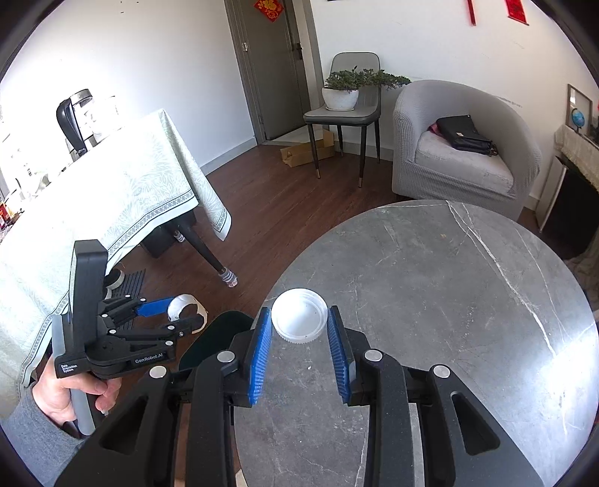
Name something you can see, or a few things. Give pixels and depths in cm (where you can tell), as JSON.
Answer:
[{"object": "ring", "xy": [183, 301]}, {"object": "round white plastic lid", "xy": [300, 319], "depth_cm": 11.8}, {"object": "grey marble table", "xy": [449, 300], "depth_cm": 19.4}, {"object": "bin", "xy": [217, 337], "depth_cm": 50.5}]

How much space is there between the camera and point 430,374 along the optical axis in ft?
0.20

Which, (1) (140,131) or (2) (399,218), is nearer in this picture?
(2) (399,218)

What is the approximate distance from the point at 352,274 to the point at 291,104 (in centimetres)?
263.1

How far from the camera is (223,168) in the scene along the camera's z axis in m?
1.95

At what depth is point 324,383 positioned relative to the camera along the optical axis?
0.16 metres

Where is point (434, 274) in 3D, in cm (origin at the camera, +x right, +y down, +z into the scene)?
(14.8, 3.3, 22.0)

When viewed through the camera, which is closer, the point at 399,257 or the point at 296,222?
the point at 399,257

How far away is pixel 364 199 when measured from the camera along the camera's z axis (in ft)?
4.04

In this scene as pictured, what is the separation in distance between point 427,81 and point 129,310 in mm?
1531

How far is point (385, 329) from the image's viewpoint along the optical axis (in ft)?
0.62

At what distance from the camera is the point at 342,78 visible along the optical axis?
0.97m

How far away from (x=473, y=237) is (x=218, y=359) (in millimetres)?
322

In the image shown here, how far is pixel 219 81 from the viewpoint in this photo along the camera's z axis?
5.313 feet

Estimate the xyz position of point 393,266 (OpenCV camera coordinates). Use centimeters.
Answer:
(10.4, 2.4, 23.9)

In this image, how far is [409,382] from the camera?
6.4 centimetres

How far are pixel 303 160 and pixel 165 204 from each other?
4.311 feet

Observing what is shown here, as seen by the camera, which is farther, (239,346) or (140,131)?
(140,131)
